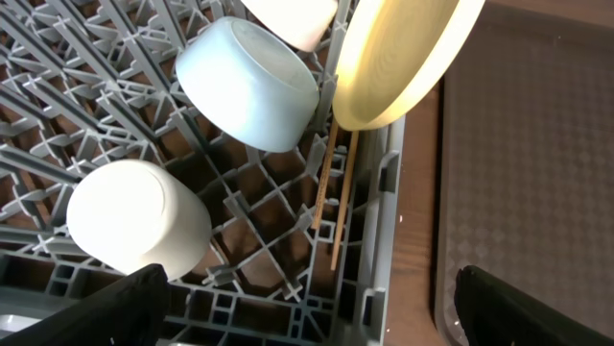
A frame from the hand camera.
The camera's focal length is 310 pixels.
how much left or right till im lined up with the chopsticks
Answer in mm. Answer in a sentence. In the left-right direction, the chopsticks are displaced from the claw by 32 millimetres to the right.
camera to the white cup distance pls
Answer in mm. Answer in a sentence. Relative to the camera, the white cup sits at a depth of 172 millimetres.
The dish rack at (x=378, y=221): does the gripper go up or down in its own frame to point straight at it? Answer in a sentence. To aim directly at the dish rack at (x=378, y=221), the end effector must shift, in its own frame, down.
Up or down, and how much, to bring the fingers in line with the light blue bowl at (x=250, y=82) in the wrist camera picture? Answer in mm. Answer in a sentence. According to the wrist camera, the light blue bowl sits relative to the claw's center line at 35 millimetres up.
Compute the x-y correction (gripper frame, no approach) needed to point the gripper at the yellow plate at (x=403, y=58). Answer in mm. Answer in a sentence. Centering the claw on the yellow plate means moving it 78 millimetres to the right and 45 millimetres up.
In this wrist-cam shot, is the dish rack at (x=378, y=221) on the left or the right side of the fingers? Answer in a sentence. To bring the tool in line with the dish rack, nudge it right.
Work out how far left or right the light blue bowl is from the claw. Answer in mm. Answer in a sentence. The lateral move that lines the hand up with the light blue bowl is 39 millimetres to the left.
